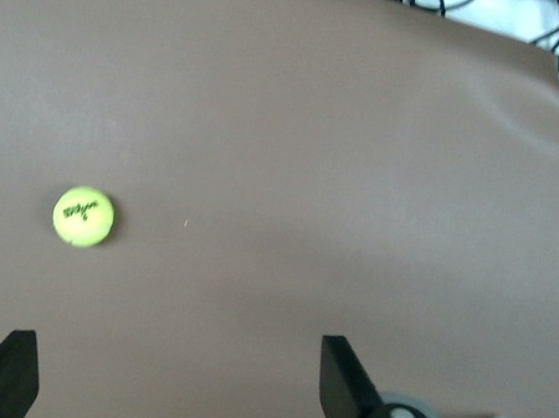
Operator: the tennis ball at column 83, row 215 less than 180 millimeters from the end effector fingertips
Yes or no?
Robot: No.
